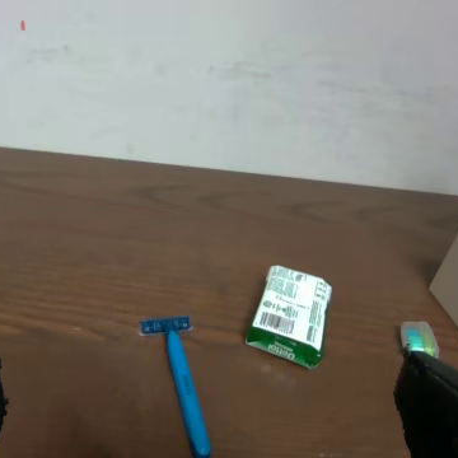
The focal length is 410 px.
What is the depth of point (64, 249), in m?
0.412
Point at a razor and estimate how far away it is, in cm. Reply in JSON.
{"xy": [183, 387], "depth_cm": 27.3}
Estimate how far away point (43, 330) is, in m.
0.321
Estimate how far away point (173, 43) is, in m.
0.534
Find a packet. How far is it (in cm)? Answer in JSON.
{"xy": [294, 312], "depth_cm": 32.9}
